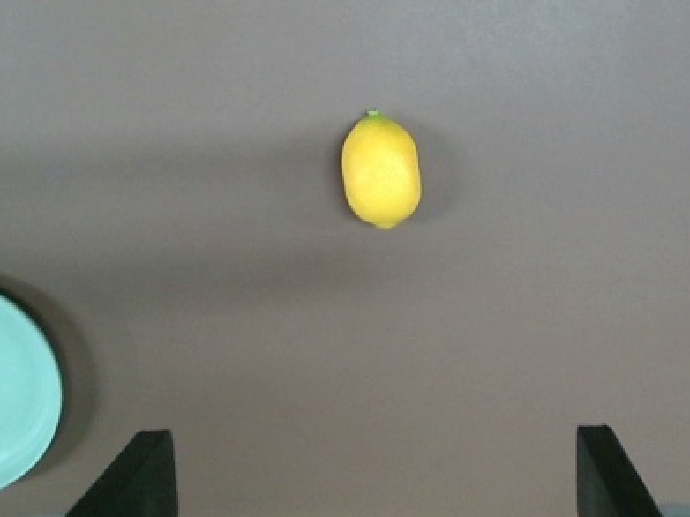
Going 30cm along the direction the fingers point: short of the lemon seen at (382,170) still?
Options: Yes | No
Yes
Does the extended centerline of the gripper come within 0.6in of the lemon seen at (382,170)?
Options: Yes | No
No
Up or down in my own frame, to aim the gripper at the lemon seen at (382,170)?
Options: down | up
up
